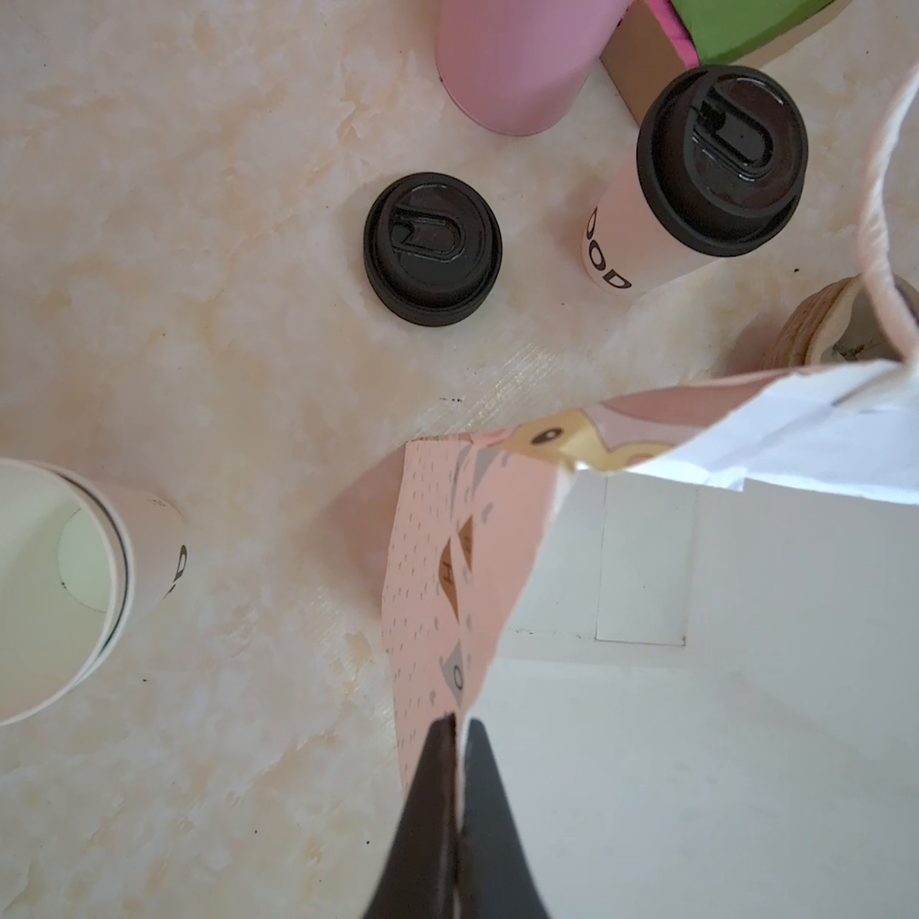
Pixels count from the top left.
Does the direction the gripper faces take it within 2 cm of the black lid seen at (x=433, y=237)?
no

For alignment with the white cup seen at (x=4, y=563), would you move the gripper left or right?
left

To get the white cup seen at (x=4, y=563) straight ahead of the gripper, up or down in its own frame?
down

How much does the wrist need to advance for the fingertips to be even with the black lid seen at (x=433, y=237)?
about 27.7 cm

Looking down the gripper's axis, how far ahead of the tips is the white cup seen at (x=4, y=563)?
about 13.0 cm

